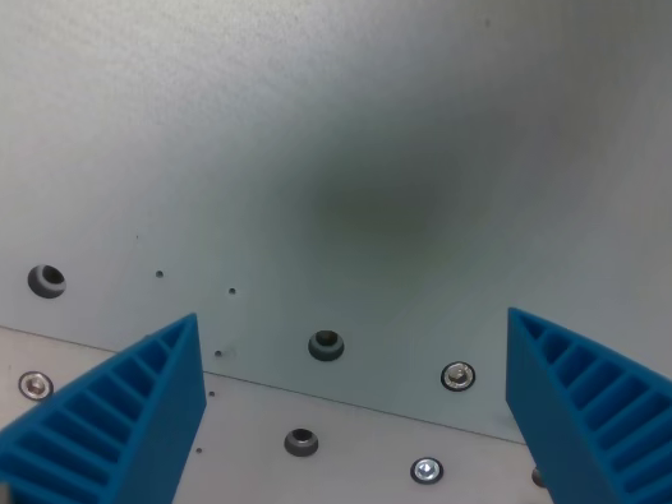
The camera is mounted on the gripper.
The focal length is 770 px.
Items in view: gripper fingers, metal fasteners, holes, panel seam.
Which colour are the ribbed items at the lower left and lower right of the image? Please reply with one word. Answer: Blue
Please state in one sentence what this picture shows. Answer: The picture shows a pale, flat surface with holes and metal fasteners, viewed between two blue ribbed gripper fingers.
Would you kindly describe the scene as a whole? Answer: Two blue ribbed gripper fingers extend into the lower corners of the view, above a pale grey surface. The surface has several dark-rimmed holes and metal fasteners in its lower part, and a thin seam runs across it. The upper part is bare, with a soft dark shadow near the centre.
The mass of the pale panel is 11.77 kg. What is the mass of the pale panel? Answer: The mass of the pale panel is 11.77 kg.
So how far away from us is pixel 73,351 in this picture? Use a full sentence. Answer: Pixel 73,351 lies at roughly 39.5 centimeters from the camera.
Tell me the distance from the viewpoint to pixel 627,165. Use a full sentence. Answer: The range from the camera to pixel 627,165 is 35.6 centimeters.
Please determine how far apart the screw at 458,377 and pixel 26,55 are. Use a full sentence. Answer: As the crow flies, the screw at 458,377 to pixel 26,55 is 25.3 centimeters.
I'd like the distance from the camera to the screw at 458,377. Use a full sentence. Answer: The screw at 458,377 appears at a camera distance of 39.8 centimeters.
